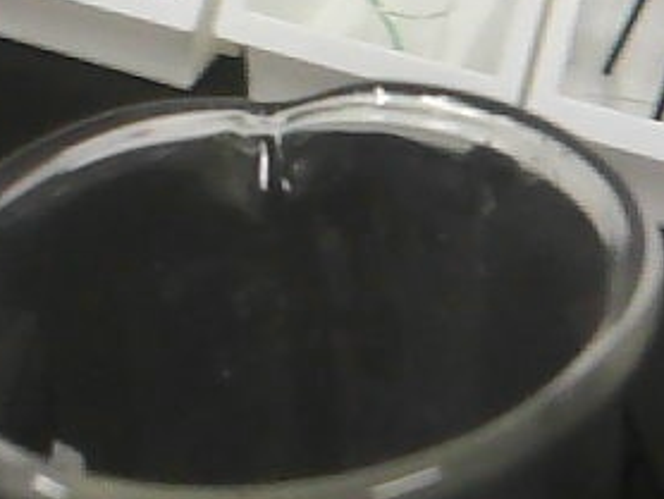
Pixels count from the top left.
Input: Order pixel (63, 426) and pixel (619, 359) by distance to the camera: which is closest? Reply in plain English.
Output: Depth-wise, of pixel (63, 426) and pixel (619, 359), the nearer is pixel (619, 359).
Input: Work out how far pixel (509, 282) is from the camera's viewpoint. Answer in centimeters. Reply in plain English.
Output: The estimated depth of pixel (509, 282) from the camera is 11.7 cm.
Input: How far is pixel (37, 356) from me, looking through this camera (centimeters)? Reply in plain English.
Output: From where the picture was taken, pixel (37, 356) is about 11.3 cm away.
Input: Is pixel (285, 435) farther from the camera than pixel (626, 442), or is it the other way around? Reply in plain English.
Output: Seen from the camera, of pixel (285, 435) and pixel (626, 442) the further one is pixel (285, 435).
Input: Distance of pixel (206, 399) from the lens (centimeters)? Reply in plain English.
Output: The range from the camera to pixel (206, 399) is 12.8 cm.
